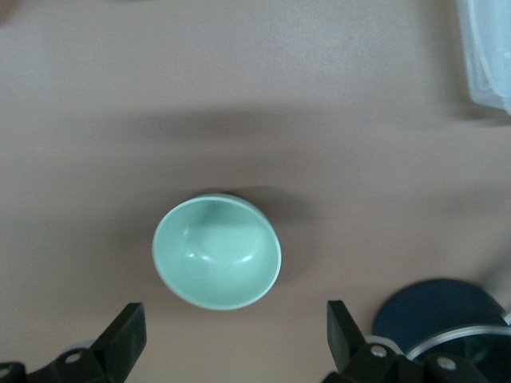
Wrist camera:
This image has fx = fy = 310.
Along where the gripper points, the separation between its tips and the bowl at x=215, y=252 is twenty-one centimetres.
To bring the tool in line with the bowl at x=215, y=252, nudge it left.
